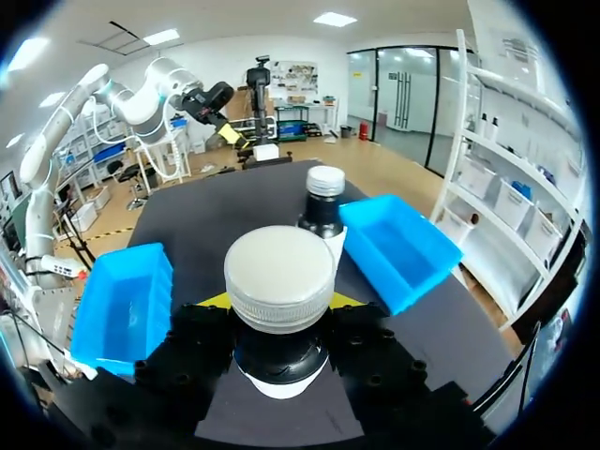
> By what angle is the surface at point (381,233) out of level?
Approximately 3 degrees
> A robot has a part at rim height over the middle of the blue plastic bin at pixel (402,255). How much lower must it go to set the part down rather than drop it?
Approximately 6.5 cm
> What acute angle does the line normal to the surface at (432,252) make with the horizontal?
Approximately 6 degrees
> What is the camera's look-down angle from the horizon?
Approximately 38 degrees
